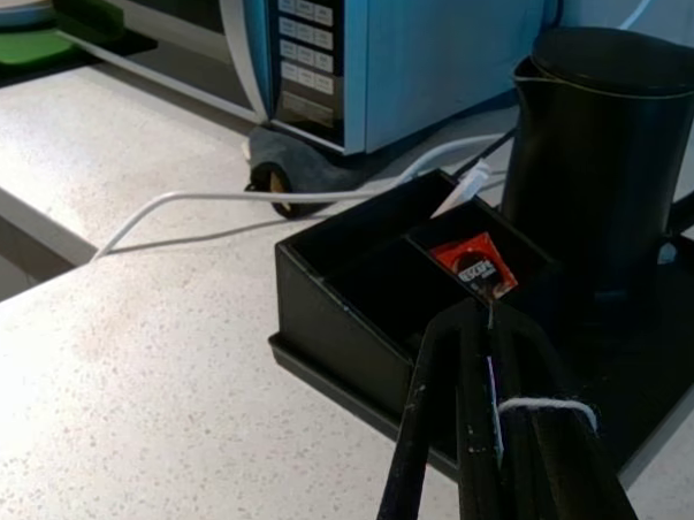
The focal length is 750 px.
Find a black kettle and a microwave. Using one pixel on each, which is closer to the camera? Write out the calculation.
Black kettle: at (609, 83), depth ≈ 46.3 cm
Microwave: at (338, 39), depth ≈ 63.3 cm
Compare the depths: 46.3 < 63.3
Answer: black kettle
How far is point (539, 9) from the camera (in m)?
0.838
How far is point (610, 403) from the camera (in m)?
0.504
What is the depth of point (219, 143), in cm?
77.2
